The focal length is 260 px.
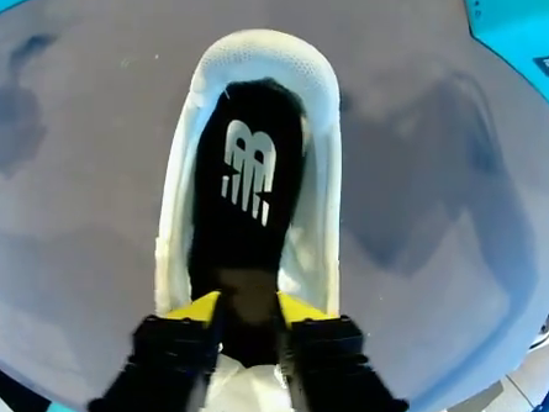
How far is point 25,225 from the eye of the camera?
17.0cm

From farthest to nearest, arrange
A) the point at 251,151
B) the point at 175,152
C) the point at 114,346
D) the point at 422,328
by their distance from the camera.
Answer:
the point at 422,328, the point at 114,346, the point at 251,151, the point at 175,152

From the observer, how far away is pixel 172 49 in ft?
0.51

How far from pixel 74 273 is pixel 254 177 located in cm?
20.1

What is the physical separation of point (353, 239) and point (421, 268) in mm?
91

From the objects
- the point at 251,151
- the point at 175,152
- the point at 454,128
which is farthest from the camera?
the point at 454,128

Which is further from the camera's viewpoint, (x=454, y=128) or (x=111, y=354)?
(x=111, y=354)

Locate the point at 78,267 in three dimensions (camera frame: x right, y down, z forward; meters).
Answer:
(-0.181, 0.060, 0.188)

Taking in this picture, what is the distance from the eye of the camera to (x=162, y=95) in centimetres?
16.3

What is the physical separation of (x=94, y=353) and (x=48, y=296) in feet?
0.28

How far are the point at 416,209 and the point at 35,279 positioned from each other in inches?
15.54

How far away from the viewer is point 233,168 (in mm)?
145

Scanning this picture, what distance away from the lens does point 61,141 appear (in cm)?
15.8

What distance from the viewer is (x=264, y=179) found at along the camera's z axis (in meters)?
0.15

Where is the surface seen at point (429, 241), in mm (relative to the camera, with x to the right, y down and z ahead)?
(151, 34, 218)

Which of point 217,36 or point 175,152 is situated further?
point 217,36

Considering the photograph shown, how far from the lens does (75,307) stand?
0.650 ft

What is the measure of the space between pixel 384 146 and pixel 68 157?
25.9 cm

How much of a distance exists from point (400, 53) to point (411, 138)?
0.07 m

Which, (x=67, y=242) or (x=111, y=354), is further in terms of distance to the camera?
(x=111, y=354)

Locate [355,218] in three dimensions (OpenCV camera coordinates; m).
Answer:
(0.066, 0.011, 0.203)

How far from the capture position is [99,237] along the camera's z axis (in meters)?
0.18

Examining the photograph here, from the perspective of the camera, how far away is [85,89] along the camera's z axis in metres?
0.15
